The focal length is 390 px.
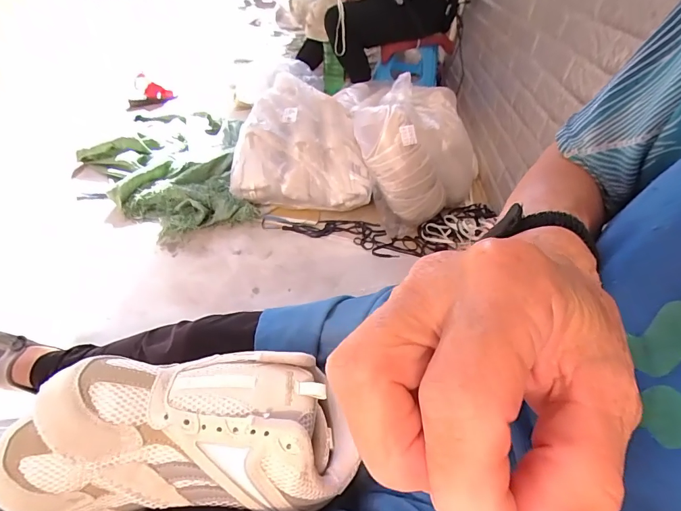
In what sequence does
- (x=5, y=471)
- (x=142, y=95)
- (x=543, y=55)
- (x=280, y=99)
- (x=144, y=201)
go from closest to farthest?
(x=5, y=471) < (x=543, y=55) < (x=144, y=201) < (x=280, y=99) < (x=142, y=95)

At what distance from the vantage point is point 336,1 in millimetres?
1769

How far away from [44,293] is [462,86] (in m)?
1.720

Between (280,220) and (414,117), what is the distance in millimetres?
474

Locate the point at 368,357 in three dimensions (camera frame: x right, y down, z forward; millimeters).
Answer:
(7, 26, 98)

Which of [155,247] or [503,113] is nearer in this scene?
[155,247]

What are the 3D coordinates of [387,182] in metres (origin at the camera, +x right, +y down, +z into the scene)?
(0.126, -0.197, 1.043)

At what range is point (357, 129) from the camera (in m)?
1.191

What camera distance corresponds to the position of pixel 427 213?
1.099m

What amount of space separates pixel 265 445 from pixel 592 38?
3.070 ft

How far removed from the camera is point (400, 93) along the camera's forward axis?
1144 millimetres

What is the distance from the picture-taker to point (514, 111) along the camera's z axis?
113.9 cm

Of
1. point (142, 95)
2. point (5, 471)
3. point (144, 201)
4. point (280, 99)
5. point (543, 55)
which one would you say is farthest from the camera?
point (142, 95)

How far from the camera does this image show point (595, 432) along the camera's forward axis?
0.320 ft

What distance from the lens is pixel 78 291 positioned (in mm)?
912

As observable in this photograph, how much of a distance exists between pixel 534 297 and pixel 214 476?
25.6cm

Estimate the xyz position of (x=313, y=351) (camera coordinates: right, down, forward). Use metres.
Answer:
(-0.026, 0.092, 0.374)

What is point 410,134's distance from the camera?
102.4 centimetres

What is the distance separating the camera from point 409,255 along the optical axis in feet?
3.423

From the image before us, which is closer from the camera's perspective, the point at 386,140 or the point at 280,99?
the point at 386,140

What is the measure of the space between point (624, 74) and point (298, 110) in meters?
1.040

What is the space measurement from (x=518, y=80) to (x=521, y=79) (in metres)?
0.031

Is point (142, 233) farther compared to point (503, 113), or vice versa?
point (503, 113)
